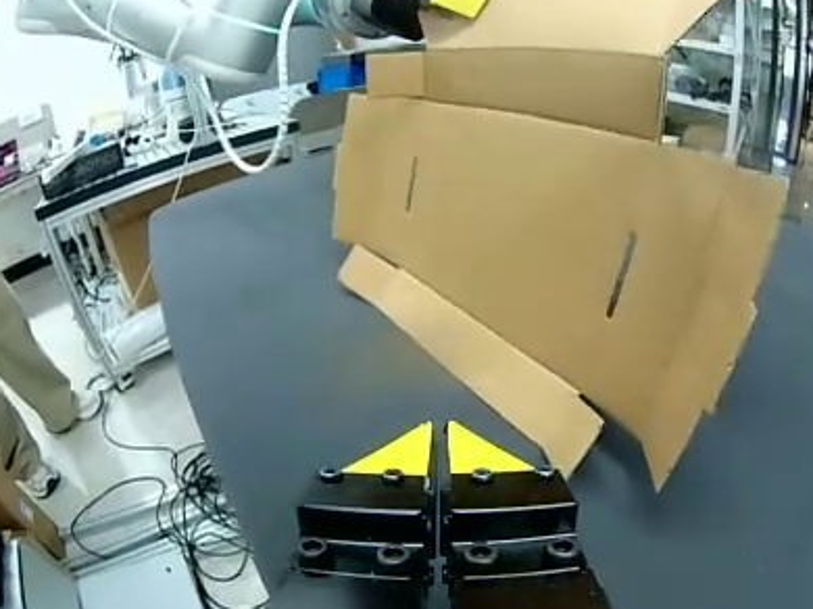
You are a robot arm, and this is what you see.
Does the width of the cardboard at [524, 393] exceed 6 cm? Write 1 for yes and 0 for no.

0

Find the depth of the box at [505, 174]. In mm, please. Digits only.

261

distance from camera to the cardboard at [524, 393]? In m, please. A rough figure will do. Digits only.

0.25

